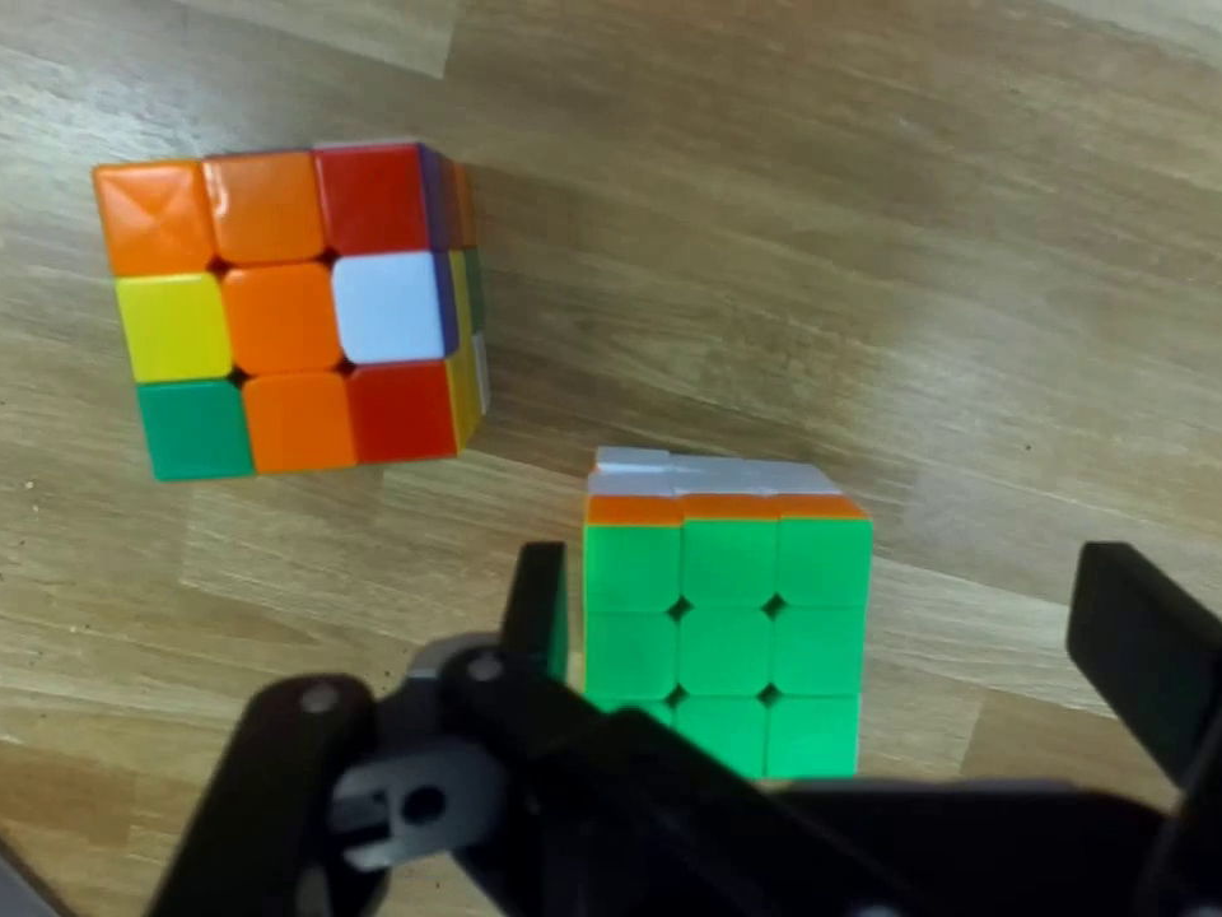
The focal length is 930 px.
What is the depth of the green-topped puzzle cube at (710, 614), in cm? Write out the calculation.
True size ≈ 5.5 cm
Edges: (583, 605), (865, 626)
Size in the image = √((865 − 583)² + (626 − 605)²) = 283 px
Depth = focal length × true size ÷ size in the image = 930 × 5.5 ÷ 283 = 18.1 cm
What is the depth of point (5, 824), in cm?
25.8
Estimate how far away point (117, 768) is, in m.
0.254
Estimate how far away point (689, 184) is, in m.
0.217
